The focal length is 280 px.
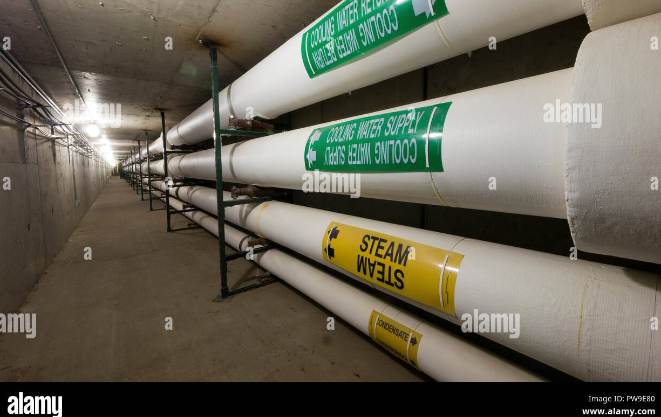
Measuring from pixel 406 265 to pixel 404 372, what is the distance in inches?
28.8

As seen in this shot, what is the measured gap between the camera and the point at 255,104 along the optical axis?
7.17 feet

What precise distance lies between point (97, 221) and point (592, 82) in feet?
25.4

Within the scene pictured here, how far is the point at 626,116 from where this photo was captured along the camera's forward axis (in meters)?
0.57

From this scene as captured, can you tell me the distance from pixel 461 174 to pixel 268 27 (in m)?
1.97

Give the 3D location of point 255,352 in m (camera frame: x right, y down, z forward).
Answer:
(-0.46, 0.89, 1.71)

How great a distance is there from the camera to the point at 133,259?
346 centimetres

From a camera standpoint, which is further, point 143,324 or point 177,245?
point 177,245

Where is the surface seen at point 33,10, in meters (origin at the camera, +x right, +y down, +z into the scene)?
(-1.95, -1.30, 1.81)

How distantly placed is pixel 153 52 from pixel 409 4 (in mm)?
2498

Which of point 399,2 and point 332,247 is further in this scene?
point 332,247

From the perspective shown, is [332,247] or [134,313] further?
[134,313]

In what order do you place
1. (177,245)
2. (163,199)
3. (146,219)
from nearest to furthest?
(177,245) < (146,219) < (163,199)

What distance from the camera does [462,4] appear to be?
0.93m

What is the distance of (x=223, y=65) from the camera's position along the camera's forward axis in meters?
2.89

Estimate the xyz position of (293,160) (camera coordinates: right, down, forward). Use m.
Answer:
(-0.24, -0.31, 1.80)

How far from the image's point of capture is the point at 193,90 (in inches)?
148

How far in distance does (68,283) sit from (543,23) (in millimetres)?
4048

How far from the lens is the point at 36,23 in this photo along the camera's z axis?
1972 millimetres

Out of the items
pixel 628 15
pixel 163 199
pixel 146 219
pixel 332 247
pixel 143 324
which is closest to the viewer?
pixel 628 15

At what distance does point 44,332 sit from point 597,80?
10.3ft

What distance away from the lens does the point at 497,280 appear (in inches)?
37.0

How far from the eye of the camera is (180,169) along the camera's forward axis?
460cm
